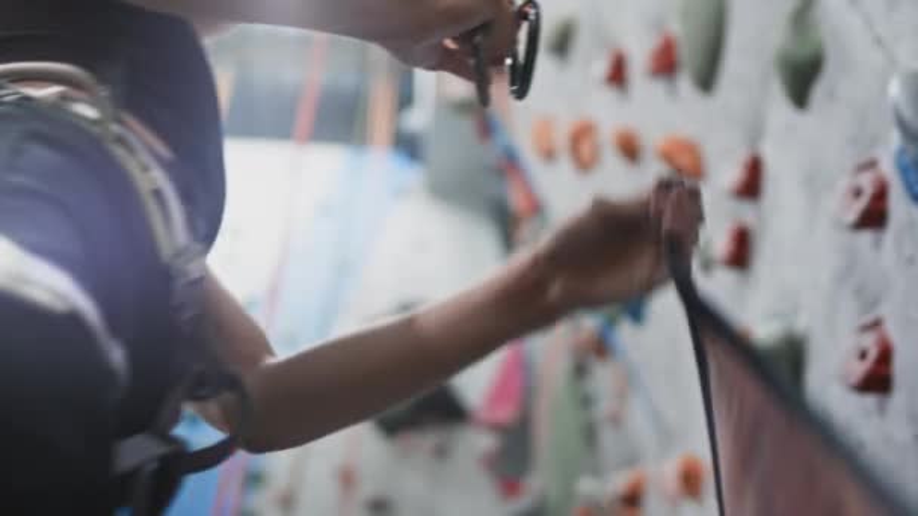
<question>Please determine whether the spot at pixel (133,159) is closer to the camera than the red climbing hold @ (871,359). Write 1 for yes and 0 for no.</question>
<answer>1</answer>
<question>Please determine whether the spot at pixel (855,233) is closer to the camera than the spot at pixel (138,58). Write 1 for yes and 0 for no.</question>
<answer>0</answer>
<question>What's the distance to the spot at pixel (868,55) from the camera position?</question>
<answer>around 2.41 meters</answer>
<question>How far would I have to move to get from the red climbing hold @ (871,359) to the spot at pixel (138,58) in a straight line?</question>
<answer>around 1.19 meters</answer>
